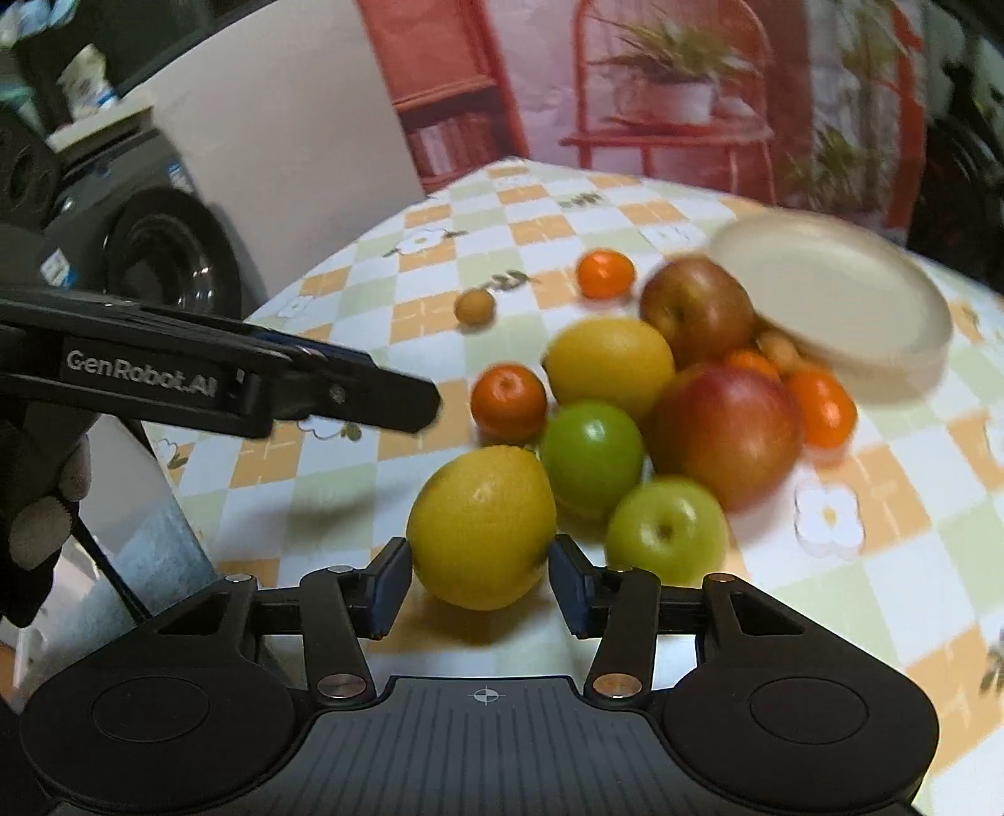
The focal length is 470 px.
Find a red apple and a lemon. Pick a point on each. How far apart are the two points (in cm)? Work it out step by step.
Red apple: pixel (723, 426), depth ~ 16.8 cm
Lemon: pixel (482, 522), depth ~ 13.4 cm
Gap in the image plane ~ 10.0 cm
Depth gap = 16.8 - 13.4 = 3.4 cm
Straight-line distance = sqrt(gap in the image plane**2 + depth gap**2) = sqrt(10.0**2 + 3.4**2) = 10.6 cm
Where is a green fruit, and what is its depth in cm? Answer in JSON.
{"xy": [590, 449], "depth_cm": 19.4}
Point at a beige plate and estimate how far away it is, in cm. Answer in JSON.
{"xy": [848, 295], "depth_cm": 26.6}
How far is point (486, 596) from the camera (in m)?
0.139
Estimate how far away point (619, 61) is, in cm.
61.6
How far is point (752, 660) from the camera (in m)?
0.057
